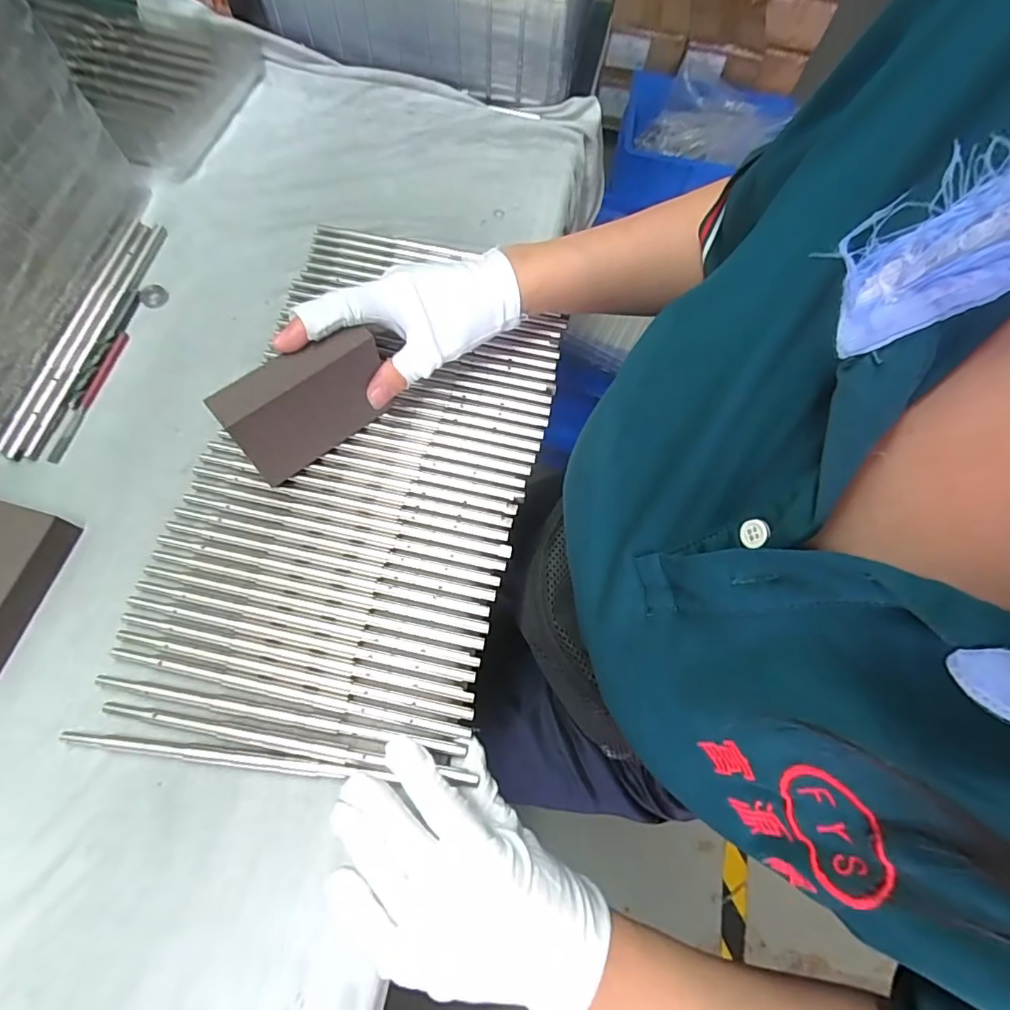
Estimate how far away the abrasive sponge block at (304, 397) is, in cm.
32.3
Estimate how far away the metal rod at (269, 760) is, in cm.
28.7
